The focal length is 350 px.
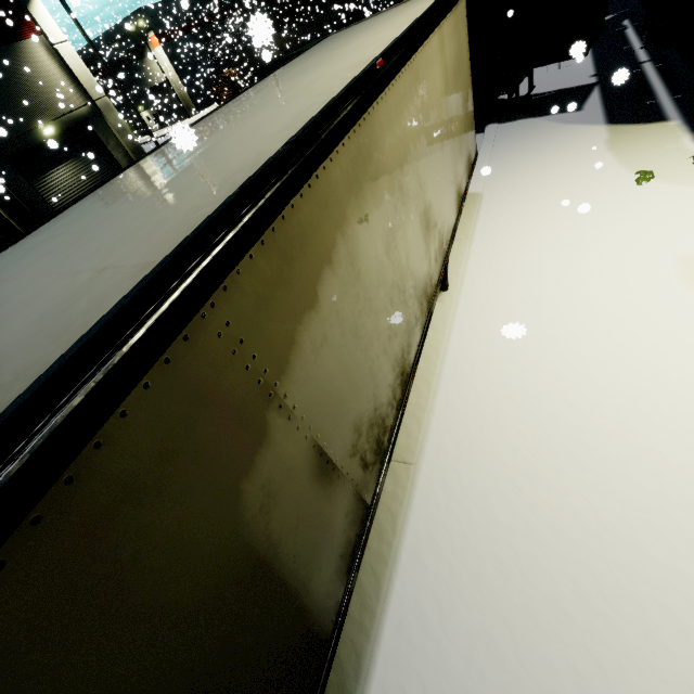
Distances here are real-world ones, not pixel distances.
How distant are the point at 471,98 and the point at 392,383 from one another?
632 centimetres

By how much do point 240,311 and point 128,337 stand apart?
532 millimetres

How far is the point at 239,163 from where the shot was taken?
7.00 ft

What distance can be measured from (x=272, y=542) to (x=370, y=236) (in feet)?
7.68

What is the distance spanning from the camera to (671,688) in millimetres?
2578

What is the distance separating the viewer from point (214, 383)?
1556 millimetres

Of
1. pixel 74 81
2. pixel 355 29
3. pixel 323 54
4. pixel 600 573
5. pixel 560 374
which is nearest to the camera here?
pixel 600 573

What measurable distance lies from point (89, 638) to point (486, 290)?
620 centimetres

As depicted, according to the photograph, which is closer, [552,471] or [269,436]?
[269,436]

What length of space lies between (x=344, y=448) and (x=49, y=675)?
1860 mm

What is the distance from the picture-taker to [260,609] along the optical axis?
190cm

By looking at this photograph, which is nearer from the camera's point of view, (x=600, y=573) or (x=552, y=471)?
(x=600, y=573)

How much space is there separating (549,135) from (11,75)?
23.7 metres

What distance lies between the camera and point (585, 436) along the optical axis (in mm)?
3943

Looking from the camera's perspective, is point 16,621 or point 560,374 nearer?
point 16,621

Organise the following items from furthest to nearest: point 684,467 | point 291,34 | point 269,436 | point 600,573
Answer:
point 291,34
point 684,467
point 600,573
point 269,436

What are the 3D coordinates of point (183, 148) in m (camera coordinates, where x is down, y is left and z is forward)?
(-1.46, 1.20, 2.55)

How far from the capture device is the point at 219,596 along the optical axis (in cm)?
163

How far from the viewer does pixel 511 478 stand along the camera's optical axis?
390cm

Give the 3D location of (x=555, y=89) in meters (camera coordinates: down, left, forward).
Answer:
(-8.16, -6.62, 11.00)

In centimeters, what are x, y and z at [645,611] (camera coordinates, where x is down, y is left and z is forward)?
(220, -248, 288)

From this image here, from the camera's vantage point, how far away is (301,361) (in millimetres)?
2141

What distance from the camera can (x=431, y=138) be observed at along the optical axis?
173 inches
